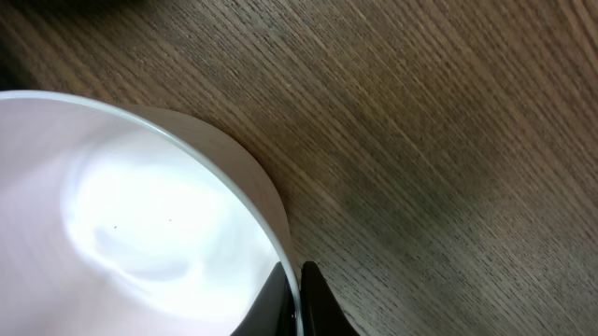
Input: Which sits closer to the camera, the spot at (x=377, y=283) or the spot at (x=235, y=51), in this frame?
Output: The spot at (x=235, y=51)
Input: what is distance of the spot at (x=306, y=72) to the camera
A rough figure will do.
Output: 0.11 m
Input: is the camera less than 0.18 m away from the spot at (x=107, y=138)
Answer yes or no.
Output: Yes
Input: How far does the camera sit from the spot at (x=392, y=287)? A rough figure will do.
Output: 0.13 m
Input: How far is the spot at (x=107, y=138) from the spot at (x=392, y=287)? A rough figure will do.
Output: 0.13 m
